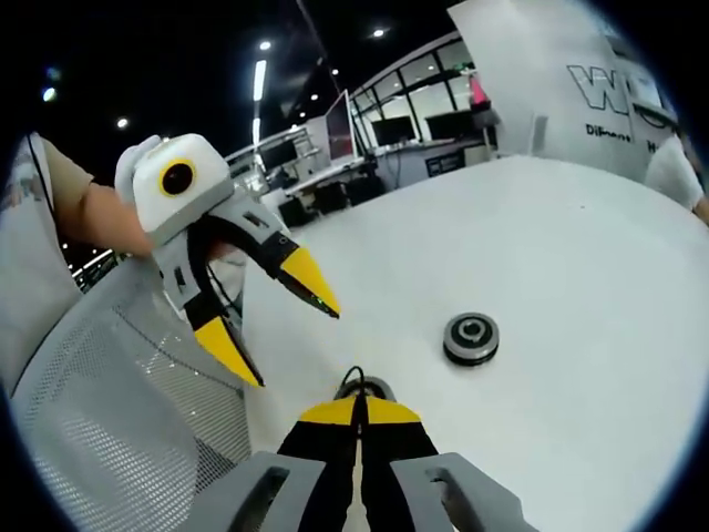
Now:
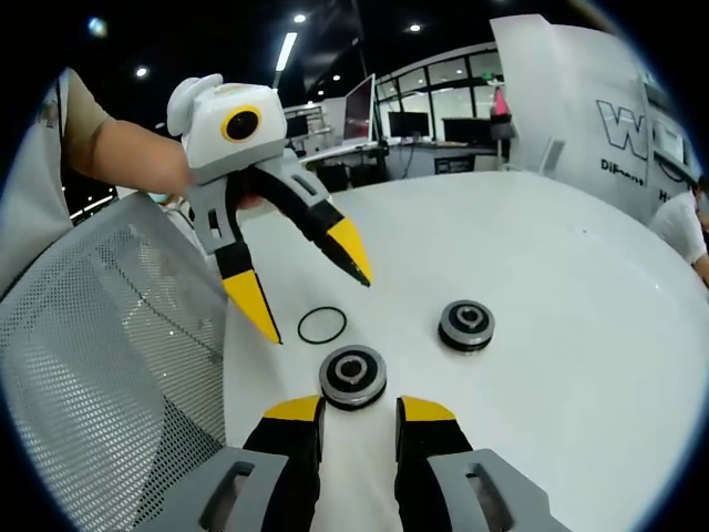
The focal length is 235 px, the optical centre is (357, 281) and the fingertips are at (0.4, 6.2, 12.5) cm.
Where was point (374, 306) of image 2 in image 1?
[376, 332]
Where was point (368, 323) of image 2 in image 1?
[367, 349]
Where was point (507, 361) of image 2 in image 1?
[515, 368]
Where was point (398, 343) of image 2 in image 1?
[403, 366]
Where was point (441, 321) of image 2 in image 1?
[444, 340]
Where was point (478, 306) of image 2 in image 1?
[479, 317]
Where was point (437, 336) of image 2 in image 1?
[442, 355]
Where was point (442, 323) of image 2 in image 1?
[446, 341]
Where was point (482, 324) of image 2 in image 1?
[486, 335]
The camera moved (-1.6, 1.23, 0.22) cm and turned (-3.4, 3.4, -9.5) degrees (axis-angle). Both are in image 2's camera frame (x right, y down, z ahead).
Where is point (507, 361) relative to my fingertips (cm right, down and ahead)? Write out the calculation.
Match in image 1: (515, 368)
Lens distortion: large, but it has little effect on this depth
Without the rotation = (515, 368) rotated by (3.4, -3.4, 9.5) degrees = (478, 372)
Disparity in x = 478 - 507 = -29 px
Pixels from centre = 478 - 357 = 121 px
Depth = (focal length * move right - pixels from centre * move ahead) / disparity = (235 * (-1.6) - 121 * 0.22) / (-29) = (-376 - 26.62) / (-29) = -402.62 / (-29) = 13.9 cm
Right of the camera ~ 11.1 cm
Down from the camera ~ 5.9 cm
Offset = (right, down, depth) - fingertips = (11.1, 5.9, 13.9) - (0.4, 6.2, 12.5) = (10.7, -0.3, 1.4) cm
Between the fingers? no
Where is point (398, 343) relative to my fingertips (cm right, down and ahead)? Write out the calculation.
Match in image 1: (403, 366)
Lens distortion: small
Without the rotation = (403, 366) rotated by (3.4, -3.4, 9.5) degrees = (375, 355)
Disparity in x = 375 - 398 = -23 px
Pixels from centre = 375 - 357 = 18 px
Depth = (focal length * move right - pixels from centre * move ahead) / disparity = (235 * (-1.6) - 18 * 0.22) / (-23) = (-376 - 3.96) / (-23) = -379.96 / (-23) = 16.5 cm
Right of the camera ~ 3.0 cm
Down from the camera ~ 4.5 cm
Offset = (right, down, depth) - fingertips = (3.0, 4.5, 16.5) - (0.4, 6.2, 12.5) = (2.6, -1.7, 4.0) cm
Between the fingers? no
